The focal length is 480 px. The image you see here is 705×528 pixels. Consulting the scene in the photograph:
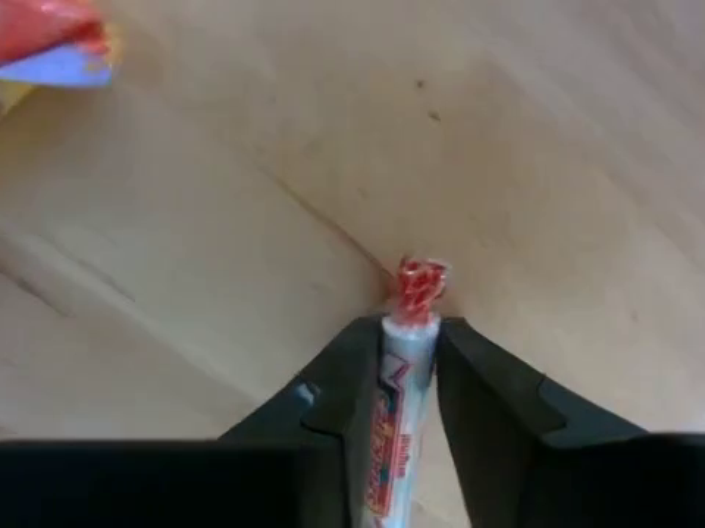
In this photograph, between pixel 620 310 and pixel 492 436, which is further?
pixel 620 310

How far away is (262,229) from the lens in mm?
90

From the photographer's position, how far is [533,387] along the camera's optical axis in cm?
7.1

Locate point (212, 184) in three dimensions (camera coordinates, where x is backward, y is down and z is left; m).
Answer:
(-0.087, -0.014, 0.025)

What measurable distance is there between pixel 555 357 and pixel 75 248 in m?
0.098

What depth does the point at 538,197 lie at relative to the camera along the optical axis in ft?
0.287

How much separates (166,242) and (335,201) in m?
0.033

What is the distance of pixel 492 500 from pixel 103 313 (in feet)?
0.260

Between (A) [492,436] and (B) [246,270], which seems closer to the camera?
(A) [492,436]

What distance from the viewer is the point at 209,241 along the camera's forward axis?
0.297ft

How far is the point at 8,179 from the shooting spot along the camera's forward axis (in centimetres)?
8.7

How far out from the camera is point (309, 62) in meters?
0.080

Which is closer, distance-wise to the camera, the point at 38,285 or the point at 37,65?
the point at 37,65

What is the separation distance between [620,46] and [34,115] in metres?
0.100

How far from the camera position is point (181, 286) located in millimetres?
94

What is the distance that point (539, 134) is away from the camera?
83 millimetres

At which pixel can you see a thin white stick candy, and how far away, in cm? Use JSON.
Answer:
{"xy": [394, 395], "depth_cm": 9.2}

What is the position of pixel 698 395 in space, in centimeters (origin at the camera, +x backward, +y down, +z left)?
(-10.3, 2.9, -7.7)
